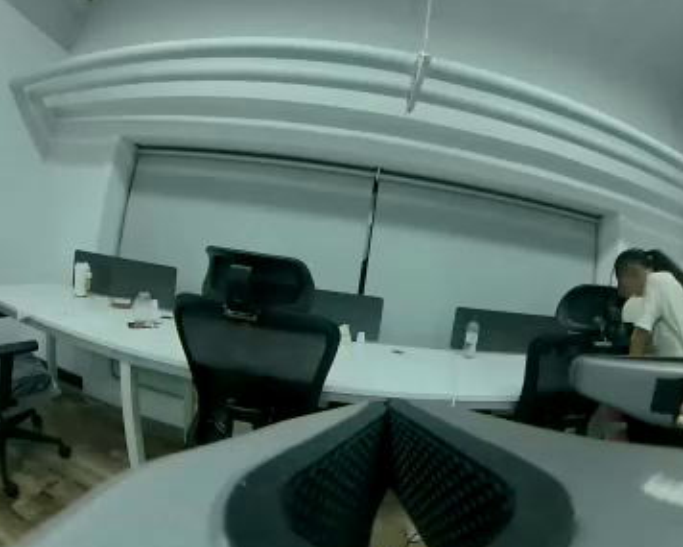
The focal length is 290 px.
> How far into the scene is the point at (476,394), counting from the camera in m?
0.91 m
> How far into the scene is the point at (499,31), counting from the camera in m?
1.34 m
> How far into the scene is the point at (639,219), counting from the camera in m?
1.45 m
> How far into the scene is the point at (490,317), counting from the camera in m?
1.43 m
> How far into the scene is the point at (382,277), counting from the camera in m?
1.73 m
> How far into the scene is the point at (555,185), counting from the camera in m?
1.49 m
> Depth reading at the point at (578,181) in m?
1.50 m
